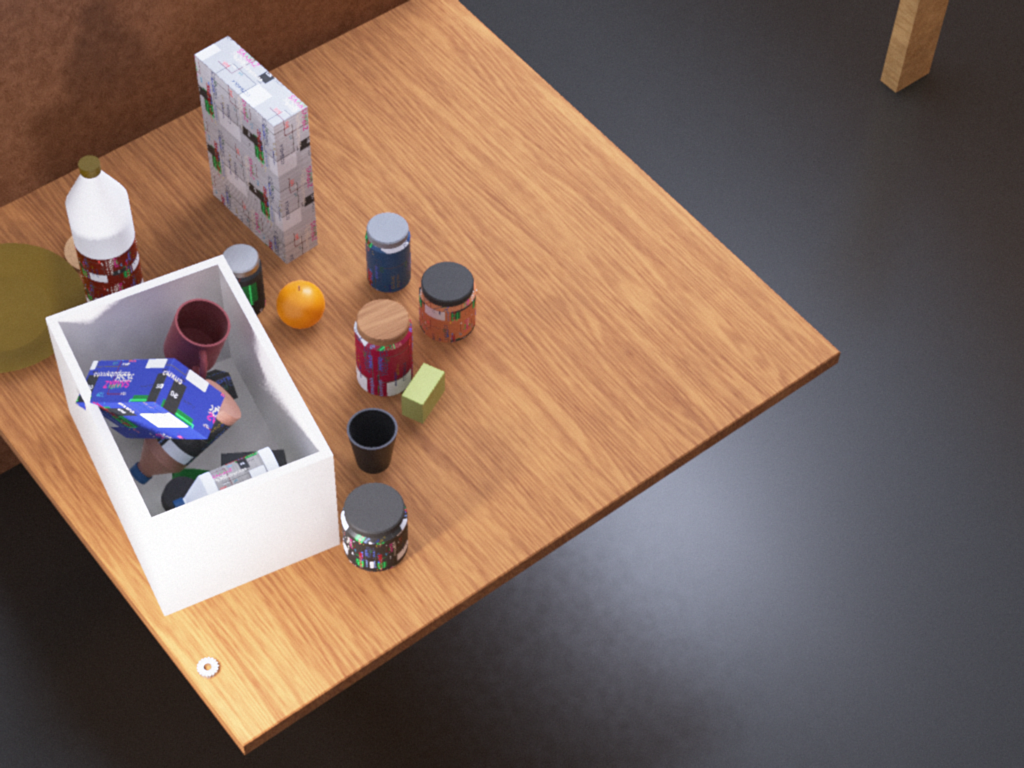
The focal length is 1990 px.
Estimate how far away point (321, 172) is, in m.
3.190
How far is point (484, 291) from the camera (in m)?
3.054
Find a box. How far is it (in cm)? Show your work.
Position in the image: (153, 398)
Edges: (90, 398), (223, 398)
Span in pixels = 223 − 90 = 133 px
Real span ≈ 17.7 cm
Depth = focal length × real span ÷ span in pixels = 1990 × 17.7 ÷ 133 = 264.8 cm
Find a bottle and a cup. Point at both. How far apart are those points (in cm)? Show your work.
Bottle: at (102, 232), depth ≈ 282.3 cm
Cup: at (372, 439), depth ≈ 286.3 cm
Offset in the image plane ≈ 48.2 cm
Depth offset = 286.3 − 282.3 = 4.0 cm
Straight-line distance = √(offset in the image plane² + depth offset²) = √(48.2² + 4.0²) = 48.4 cm
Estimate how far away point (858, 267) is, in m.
3.938
